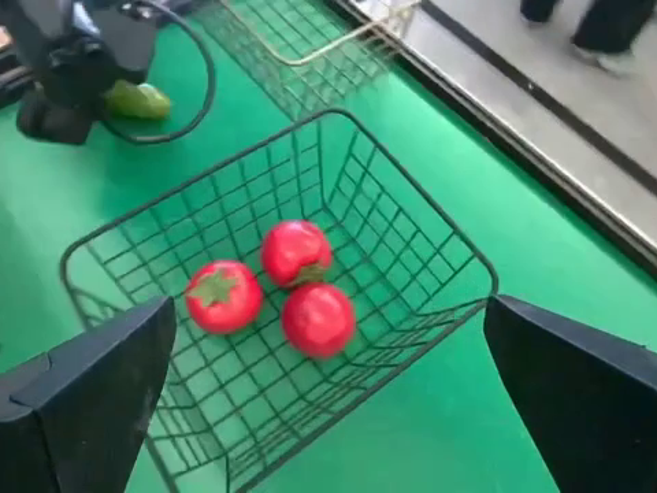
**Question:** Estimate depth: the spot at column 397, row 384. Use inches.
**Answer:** 17.3 inches

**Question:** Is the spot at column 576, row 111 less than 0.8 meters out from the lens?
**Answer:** No

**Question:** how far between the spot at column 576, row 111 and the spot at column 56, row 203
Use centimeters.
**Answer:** 185.1 centimeters

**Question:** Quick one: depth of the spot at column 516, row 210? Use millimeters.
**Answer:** 537 millimeters

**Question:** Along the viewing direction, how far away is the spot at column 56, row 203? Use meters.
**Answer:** 0.484 meters

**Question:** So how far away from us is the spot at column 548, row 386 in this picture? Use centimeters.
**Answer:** 8.9 centimeters

